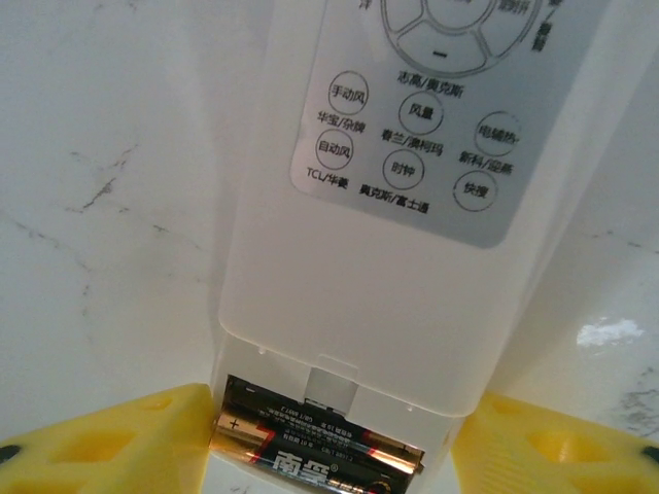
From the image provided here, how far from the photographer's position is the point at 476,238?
6.3cm

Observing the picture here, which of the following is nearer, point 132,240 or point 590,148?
point 590,148

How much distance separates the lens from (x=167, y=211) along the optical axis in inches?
3.72

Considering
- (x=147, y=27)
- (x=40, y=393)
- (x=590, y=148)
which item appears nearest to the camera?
(x=590, y=148)

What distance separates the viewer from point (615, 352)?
0.264 ft

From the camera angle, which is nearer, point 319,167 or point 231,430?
point 319,167

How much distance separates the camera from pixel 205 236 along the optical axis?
9.4cm

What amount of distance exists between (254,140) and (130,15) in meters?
0.043

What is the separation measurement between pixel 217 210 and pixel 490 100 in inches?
2.38

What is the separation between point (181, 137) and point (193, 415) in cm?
5.8

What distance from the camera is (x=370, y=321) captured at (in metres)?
0.071

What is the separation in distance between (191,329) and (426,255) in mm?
67

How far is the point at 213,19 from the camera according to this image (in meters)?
0.079

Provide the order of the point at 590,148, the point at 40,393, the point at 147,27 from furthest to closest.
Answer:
the point at 40,393 > the point at 147,27 > the point at 590,148

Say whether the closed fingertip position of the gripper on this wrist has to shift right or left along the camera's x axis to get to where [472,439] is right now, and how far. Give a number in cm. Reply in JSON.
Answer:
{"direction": "right", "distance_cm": 2.8}

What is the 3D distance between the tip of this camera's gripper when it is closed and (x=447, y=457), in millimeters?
31

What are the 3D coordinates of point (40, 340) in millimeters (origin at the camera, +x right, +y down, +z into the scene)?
(-85, 26, 118)

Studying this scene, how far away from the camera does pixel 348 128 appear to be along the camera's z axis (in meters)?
0.063

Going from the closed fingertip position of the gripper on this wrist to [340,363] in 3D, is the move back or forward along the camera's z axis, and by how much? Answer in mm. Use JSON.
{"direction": "back", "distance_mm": 18}

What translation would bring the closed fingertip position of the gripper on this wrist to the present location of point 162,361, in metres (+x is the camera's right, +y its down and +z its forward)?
(-0.046, -0.006, 0.016)

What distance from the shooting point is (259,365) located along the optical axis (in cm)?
8.3

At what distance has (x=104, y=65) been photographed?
3.43 inches

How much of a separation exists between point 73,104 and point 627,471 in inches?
4.91

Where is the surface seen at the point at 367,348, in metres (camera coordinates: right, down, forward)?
(0.007, 0.018, 0.073)

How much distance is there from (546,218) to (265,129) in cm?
4.6

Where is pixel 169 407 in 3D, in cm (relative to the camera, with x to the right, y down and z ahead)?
(-3.1, 3.0, 7.8)
